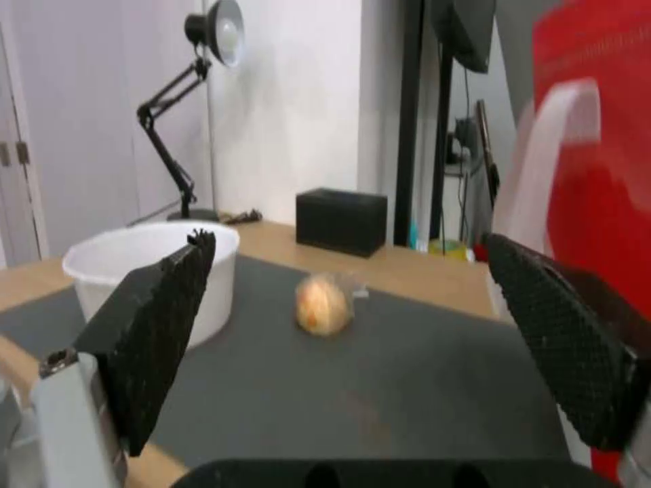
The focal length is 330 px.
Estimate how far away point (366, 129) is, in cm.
89.8
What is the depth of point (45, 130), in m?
1.02
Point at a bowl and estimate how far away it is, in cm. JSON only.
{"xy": [125, 249], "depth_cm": 53.3}
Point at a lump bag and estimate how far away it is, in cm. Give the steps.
Location: (325, 306)
Edges: (296, 303), (353, 305)
Size in pixels = sqrt((353 - 296)**2 + (305 - 303)**2) = 57 px
Real size ~ 8.6 cm
Depth = focal length * real size / size in pixels = 330 * 8.6 / 57 = 49.8 cm
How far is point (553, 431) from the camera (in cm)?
33.6
